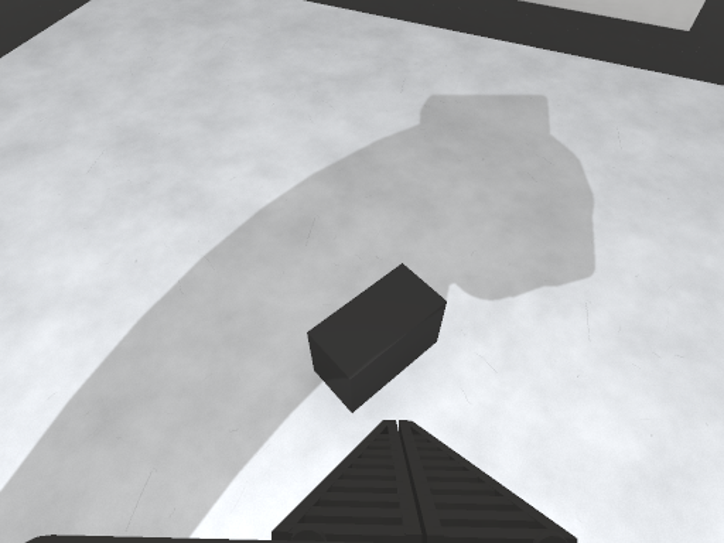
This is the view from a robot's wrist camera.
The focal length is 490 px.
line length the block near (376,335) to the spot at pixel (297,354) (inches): 3
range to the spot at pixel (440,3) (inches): 89
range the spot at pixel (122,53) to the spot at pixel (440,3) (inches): 80
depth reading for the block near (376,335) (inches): 12
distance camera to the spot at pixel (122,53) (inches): 24
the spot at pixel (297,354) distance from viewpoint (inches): 14
